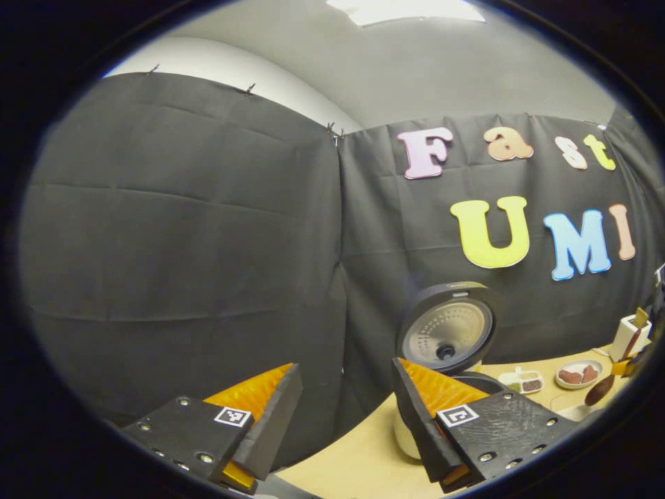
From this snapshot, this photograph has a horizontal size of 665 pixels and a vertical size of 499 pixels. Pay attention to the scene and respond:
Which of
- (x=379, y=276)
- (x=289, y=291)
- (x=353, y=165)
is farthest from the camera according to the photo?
(x=353, y=165)

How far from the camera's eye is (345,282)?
106.8 cm

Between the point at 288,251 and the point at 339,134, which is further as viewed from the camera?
the point at 339,134

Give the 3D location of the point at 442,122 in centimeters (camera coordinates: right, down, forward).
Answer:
(62.6, -84.5, 96.7)

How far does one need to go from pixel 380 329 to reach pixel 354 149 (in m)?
1.153

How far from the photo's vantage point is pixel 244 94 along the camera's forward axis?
0.781 meters

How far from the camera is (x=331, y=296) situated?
3.248 feet

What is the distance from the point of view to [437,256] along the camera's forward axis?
0.862 metres

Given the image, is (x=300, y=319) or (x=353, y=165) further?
(x=353, y=165)

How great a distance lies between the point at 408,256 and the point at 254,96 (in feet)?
3.929

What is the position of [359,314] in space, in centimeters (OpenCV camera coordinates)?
(12.7, 34.9, 100.2)

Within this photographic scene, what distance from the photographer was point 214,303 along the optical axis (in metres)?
0.593

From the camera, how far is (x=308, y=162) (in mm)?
1059

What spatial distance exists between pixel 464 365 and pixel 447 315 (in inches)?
7.27

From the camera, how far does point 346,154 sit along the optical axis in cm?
122.6

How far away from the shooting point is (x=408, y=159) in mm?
1032

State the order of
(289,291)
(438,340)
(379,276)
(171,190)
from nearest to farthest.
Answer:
(438,340), (171,190), (289,291), (379,276)

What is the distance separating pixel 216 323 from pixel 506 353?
1.113 meters

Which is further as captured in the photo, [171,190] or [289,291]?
[289,291]

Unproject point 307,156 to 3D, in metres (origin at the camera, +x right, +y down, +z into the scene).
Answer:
(-0.138, -0.552, 1.060)

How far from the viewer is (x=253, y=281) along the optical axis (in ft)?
2.361

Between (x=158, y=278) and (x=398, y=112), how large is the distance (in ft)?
10.391

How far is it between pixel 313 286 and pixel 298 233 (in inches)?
10.27
